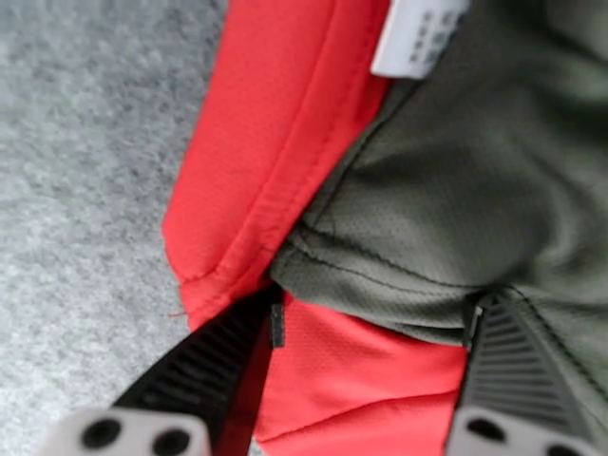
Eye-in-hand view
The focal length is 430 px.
From the viewpoint of this photo, the dark olive shirt at (456, 210) is 10.1 cm away.
The red shirt at (286, 142) lies at roughly 9.2 cm from the camera.
Checking the point at (157, 36) against the point at (133, 265), the one with less depth is the point at (157, 36).
In this image, the depth of the point at (351, 309) is roughly 11.4 cm.
Depth-wise, the point at (243, 300) exceeds the point at (237, 438) by 2.5 cm.
The direct distance between the point at (243, 300) and the red shirt at (286, 142) works out to 4.5 cm.
